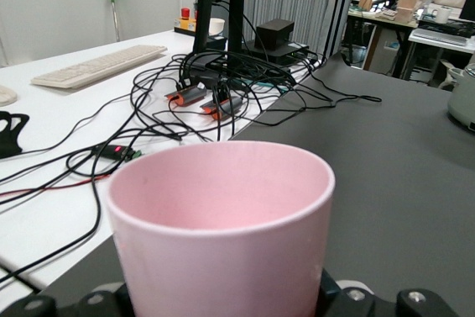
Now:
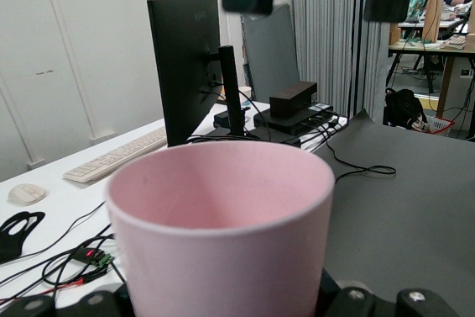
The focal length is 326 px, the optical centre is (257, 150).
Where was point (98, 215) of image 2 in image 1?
[101, 119]
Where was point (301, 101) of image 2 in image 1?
[283, 36]
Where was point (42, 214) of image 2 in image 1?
[25, 116]
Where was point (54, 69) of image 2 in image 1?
out of view
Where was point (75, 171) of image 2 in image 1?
[48, 77]
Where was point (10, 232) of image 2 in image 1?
out of view
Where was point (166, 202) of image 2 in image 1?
moved
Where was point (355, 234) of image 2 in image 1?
[370, 141]
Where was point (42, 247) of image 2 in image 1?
[48, 145]
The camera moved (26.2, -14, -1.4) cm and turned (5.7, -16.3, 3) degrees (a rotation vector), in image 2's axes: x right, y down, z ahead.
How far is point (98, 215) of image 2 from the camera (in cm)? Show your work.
Match in image 1: (101, 119)
Lens distortion: small
Corrected for the turn = (101, 119) rotated by (-5.7, 16.3, -3) degrees = (204, 158)
Parallax in x = 204 - 98 = 106 px
Pixels from centre = 204 - 257 = -53 px
Depth = (focal length × move right - pixels from centre × move ahead) / parallax = (326 × 26.2 - (-53) × (-1.4)) / 106 = (8541.2 - 74.2) / 106 = 8467 / 106 = 79.9 cm
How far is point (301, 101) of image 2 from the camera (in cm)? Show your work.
Match in image 1: (283, 36)
Lens distortion: small
Corrected for the turn = (283, 36) rotated by (-5.7, 16.3, -3) degrees = (373, 62)
Parallax in x = 373 - 301 = 72 px
Pixels from centre = 373 - 257 = 116 px
Depth = (focal length × move right - pixels from centre × move ahead) / parallax = (326 × 26.2 - 116 × (-1.4)) / 72 = (8541.2 - (-162.4)) / 72 = 8703.6 / 72 = 120.9 cm
